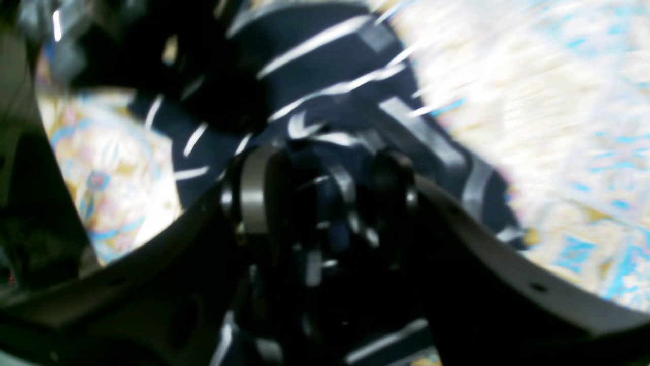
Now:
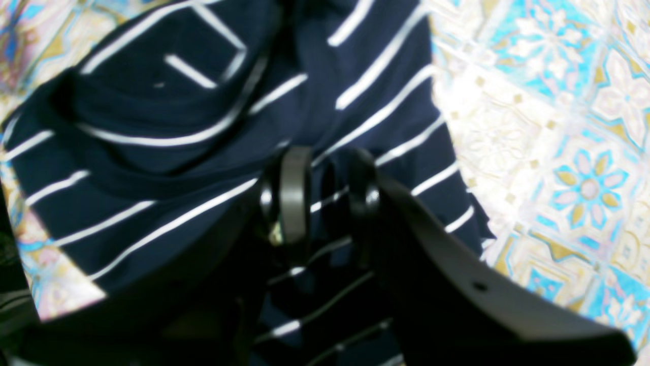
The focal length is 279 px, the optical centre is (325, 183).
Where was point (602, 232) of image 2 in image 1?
[631, 194]
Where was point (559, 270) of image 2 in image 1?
[591, 233]
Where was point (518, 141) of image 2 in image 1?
[552, 108]
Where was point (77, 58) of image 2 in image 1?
hidden
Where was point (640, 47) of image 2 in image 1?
out of view
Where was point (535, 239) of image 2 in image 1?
[568, 205]
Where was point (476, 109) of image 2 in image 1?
[510, 78]
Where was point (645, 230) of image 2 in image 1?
out of view
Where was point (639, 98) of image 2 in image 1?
out of view
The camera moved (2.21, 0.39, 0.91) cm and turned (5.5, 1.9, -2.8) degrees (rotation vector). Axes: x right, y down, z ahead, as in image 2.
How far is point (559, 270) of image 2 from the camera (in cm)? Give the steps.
Same point in image 1: (591, 233)
Lens distortion: small
Without the rotation = (591, 233) rotated by (-5.5, -1.9, 2.8) degrees = (577, 272)
Parallax in x = 577 − 559 = 18 px
Pixels from centre = 577 − 325 = 252 px
Depth = (focal length × move right − pixels from centre × move ahead) ÷ parallax = (279 × 2.21 − 252 × 0.91) ÷ 18 = (616.59 − 229.32) ÷ 18 = 387.27 ÷ 18 = 21.5 cm
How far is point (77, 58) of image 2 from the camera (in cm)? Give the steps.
Same point in image 1: hidden, so can't triangulate
Depth ≈ 18.6 cm
